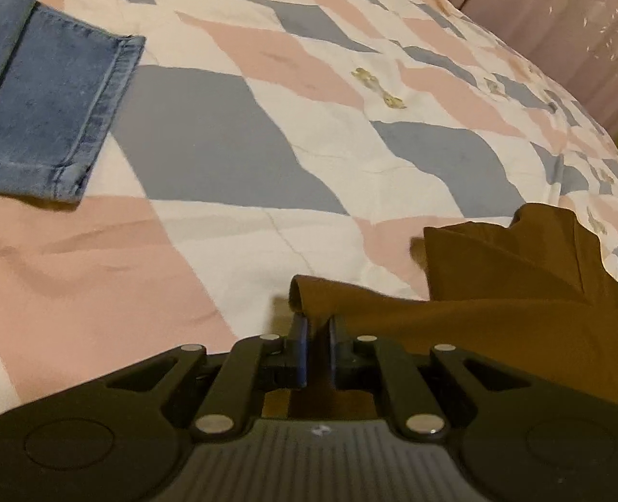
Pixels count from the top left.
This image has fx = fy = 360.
So how far is point 84,216 from point 600,209 (centimetres)? Answer in JSON.
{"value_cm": 69.0}
Please tell me the depth of point 84,216 as seen from the camera. Measure in centimetres. Answer in JSON.
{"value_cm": 15.4}
Can you tell how far point 91,287 is from the camera (centimetres)? Answer in JSON.
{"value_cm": 14.4}
